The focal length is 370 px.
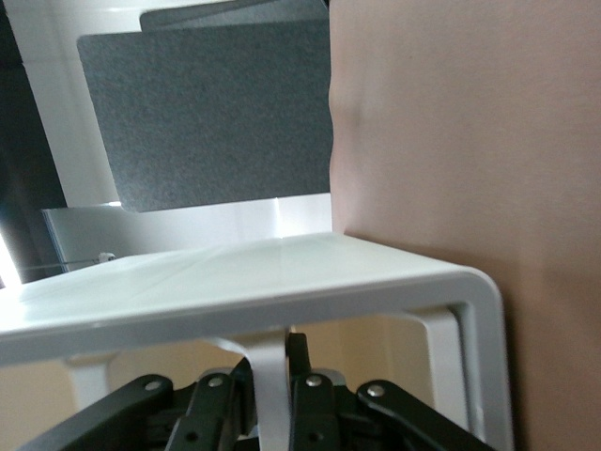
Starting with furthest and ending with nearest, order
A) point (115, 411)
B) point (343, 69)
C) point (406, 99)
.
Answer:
1. point (343, 69)
2. point (406, 99)
3. point (115, 411)

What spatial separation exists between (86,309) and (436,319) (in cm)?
13.5

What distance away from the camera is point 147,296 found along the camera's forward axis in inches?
6.04

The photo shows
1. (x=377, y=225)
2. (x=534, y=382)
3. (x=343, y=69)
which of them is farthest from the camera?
(x=343, y=69)

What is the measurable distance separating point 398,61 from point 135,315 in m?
0.209

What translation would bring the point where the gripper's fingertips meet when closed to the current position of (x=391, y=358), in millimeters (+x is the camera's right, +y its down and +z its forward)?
(54, 2, 16)

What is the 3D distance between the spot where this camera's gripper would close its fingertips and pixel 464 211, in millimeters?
111

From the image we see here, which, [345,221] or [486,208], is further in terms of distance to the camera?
[345,221]

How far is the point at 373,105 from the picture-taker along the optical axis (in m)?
0.292

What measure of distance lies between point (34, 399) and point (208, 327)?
100 millimetres

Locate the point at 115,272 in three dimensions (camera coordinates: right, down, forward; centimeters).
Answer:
(-14.2, 3.3, 27.3)

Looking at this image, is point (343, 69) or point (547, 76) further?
point (343, 69)

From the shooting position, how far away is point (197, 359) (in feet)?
0.584

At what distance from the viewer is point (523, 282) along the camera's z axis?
13.1 cm

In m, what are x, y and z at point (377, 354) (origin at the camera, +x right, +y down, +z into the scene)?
(0.041, 0.069, 0.201)

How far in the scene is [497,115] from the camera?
137 millimetres

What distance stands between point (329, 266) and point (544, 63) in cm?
11.2

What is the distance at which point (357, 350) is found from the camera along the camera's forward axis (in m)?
0.234

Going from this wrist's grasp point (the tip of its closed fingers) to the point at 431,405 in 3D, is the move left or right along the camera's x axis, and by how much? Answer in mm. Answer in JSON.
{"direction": "right", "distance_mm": 61}

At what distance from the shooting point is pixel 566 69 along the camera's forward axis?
4.05 inches

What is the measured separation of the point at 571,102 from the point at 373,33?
0.206 m

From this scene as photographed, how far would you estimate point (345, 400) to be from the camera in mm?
116

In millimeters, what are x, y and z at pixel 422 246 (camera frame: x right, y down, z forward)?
(73, 10, 222)

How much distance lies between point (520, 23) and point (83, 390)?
197 millimetres

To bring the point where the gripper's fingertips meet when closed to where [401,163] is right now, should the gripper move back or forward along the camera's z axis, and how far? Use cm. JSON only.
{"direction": "forward", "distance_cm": 8.0}

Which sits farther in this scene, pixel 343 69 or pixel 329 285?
pixel 343 69

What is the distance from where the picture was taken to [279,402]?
12.6cm
